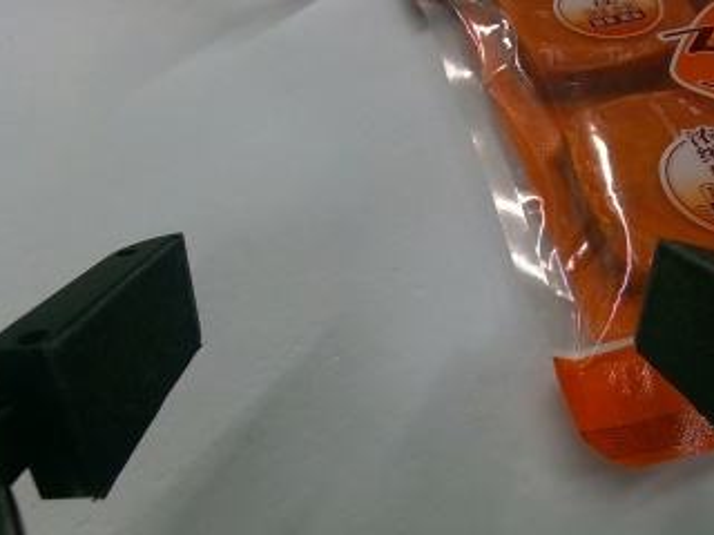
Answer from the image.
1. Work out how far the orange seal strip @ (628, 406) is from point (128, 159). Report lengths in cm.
17.4cm
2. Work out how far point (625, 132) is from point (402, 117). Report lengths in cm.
7.6cm
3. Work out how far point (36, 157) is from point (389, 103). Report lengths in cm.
13.1cm
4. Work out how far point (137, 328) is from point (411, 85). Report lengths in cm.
14.4cm
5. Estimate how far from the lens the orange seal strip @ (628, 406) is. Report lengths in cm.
10.4cm
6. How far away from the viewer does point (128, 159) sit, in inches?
7.0in
